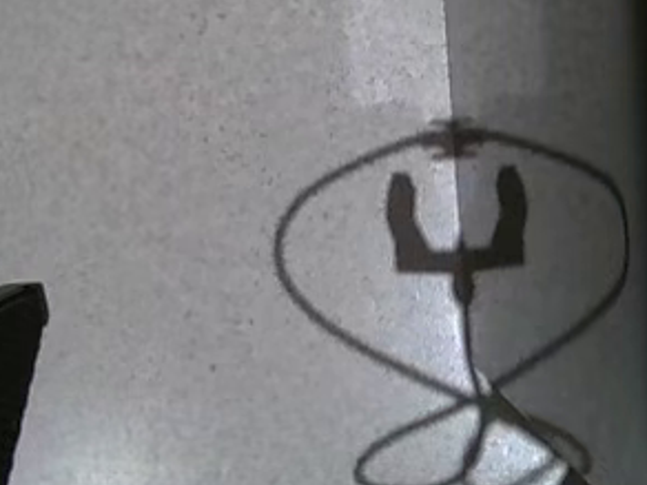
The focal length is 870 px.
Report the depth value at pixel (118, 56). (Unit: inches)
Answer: That's 22.6 inches.
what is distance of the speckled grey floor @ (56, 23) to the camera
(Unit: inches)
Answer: 23.0 inches.
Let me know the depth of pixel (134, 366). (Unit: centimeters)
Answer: Somewhere near 57.7 centimeters.
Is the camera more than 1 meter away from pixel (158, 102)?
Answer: No
